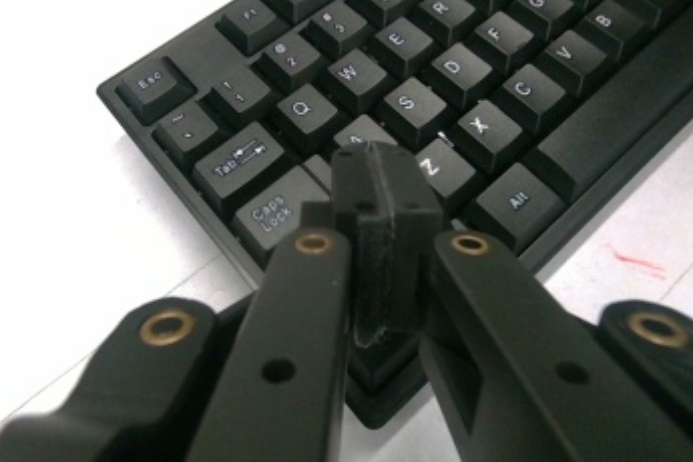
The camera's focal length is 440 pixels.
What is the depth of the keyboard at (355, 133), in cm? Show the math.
Real size ≈ 15.6 cm
Opposite edges: (129, 133), (673, 133)
Apparent size = 673 − 129 = 544 px
Depth = focal length × real size / apparent size = 440 × 15.6 / 544 = 12.6 cm
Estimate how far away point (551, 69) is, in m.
0.128
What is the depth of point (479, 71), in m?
0.125
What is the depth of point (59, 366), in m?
0.116
